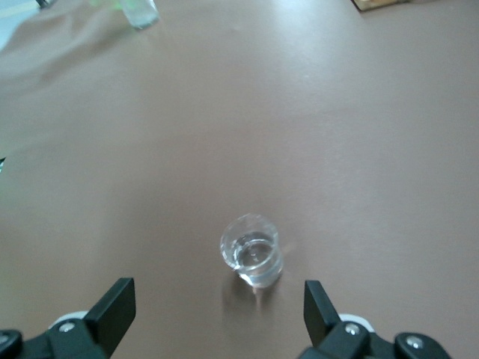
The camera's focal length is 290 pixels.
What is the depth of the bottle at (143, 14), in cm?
65.0
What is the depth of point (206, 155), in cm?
38.8
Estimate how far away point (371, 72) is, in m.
0.41
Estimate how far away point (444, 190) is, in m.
0.29
